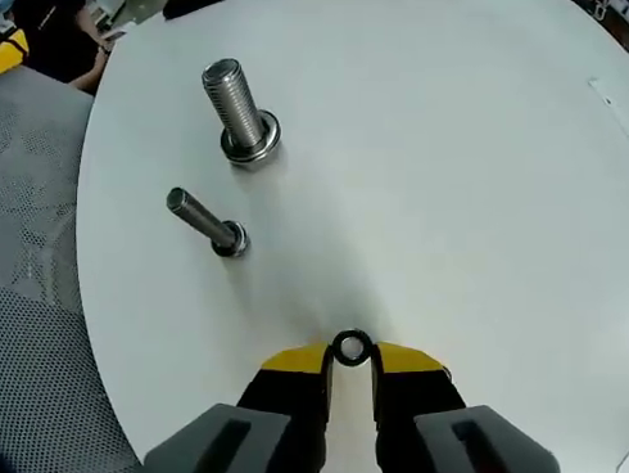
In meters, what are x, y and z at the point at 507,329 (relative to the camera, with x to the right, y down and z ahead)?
(0.106, 0.053, 0.117)

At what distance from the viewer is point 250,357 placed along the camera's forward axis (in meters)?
0.129

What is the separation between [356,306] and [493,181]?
0.379 feet

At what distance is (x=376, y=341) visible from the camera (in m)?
0.125

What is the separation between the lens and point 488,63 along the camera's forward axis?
17.5cm

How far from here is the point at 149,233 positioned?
0.157m

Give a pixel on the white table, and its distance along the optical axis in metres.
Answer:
(465, 151), 0.150 metres

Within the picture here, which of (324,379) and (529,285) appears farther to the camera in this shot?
(529,285)

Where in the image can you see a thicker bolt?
(241, 115)

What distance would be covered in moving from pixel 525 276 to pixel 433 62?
7.14 inches

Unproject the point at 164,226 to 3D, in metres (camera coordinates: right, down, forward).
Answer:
(-0.097, -0.005, 0.156)

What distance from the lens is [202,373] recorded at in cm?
12.8

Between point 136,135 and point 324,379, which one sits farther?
point 136,135

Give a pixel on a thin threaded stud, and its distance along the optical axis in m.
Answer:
(207,223), 0.107 m

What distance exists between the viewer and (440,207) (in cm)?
14.1

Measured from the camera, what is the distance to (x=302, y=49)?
193mm

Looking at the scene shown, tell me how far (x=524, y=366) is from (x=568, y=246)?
0.287ft

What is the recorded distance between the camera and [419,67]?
0.176 meters

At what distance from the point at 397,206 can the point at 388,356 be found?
8.2 cm

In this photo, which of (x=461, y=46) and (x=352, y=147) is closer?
(x=352, y=147)

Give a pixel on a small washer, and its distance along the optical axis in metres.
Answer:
(351, 348), 0.123 metres
